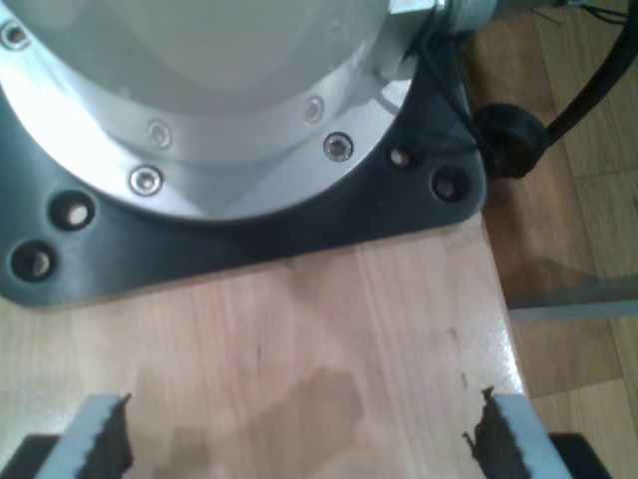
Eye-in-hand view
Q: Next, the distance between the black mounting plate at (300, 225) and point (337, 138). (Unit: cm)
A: 3.2 centimeters
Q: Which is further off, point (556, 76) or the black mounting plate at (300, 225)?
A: point (556, 76)
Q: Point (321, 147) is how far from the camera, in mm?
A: 142 millimeters
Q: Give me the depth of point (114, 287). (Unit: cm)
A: 17.5 centimeters
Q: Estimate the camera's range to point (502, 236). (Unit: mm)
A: 1005 millimeters
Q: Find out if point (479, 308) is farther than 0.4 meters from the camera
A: no
